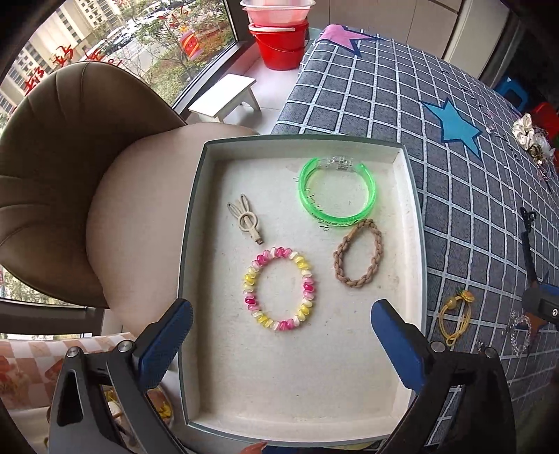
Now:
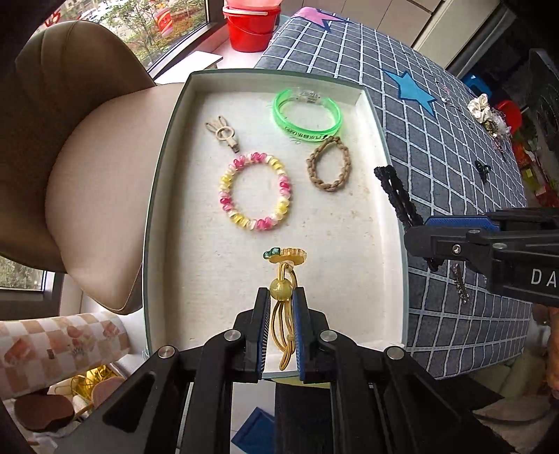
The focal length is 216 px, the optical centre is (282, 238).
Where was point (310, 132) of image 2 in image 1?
[339, 220]
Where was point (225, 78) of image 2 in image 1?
[245, 145]
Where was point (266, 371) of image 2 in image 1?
[278, 440]
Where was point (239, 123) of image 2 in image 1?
[263, 202]
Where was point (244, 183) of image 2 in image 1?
[268, 281]
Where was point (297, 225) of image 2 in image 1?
[319, 324]
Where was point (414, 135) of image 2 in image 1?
[457, 192]
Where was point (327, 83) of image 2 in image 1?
[360, 144]
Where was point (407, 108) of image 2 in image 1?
[450, 154]
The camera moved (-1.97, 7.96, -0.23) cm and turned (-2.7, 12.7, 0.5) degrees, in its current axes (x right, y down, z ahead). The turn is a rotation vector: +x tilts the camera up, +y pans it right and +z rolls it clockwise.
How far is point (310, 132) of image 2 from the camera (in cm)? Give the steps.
Same point in image 1: (339, 220)
Lens distortion: too large to triangulate
Depth by eye ≈ 19.5 cm
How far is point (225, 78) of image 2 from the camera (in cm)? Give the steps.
Same point in image 1: (245, 145)
Lens distortion: too large to triangulate
Depth by eye ≈ 19.0 cm
